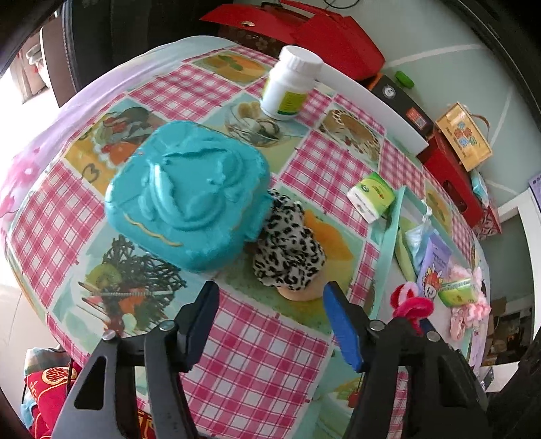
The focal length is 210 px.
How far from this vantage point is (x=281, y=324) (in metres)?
0.166

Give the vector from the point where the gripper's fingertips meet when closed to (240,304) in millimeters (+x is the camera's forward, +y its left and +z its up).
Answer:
(33, 24, -25)

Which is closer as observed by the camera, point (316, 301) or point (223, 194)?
point (223, 194)

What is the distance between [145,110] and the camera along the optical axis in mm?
192

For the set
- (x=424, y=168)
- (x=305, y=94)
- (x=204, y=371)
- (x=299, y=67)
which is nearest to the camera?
(x=204, y=371)

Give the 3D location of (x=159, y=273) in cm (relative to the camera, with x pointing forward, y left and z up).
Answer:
(15.2, 9.1, -3.4)

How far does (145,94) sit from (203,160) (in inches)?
8.91

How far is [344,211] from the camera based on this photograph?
0.230m

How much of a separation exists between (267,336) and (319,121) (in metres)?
0.297

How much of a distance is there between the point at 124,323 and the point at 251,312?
108 millimetres

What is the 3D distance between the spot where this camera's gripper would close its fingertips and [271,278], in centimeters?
1.8

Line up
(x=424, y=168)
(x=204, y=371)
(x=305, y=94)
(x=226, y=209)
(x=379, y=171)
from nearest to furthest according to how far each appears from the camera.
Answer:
1. (x=226, y=209)
2. (x=204, y=371)
3. (x=305, y=94)
4. (x=379, y=171)
5. (x=424, y=168)

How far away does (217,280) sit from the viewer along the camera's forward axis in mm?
165

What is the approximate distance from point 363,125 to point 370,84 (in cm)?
15.2

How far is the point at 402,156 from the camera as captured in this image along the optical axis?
0.331 meters

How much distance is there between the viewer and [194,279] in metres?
0.160

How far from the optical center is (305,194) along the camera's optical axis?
0.718 feet

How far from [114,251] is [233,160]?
13.4cm

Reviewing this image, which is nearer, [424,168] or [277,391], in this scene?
[277,391]

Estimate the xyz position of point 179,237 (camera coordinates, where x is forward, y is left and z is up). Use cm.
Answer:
(8.5, 4.0, -0.2)

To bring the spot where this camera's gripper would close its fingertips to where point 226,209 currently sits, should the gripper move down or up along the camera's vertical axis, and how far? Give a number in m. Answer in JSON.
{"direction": "up", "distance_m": 0.045}

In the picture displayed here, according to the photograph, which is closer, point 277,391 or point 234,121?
point 277,391

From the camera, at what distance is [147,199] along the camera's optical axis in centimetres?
8.4

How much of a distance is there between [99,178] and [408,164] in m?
0.491

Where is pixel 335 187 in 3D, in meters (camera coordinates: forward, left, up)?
(0.239, -0.080, 0.054)

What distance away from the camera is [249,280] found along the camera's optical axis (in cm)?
17.3

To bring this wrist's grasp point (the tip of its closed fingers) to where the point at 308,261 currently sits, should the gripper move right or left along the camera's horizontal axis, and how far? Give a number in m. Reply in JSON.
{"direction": "right", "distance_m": 0.030}
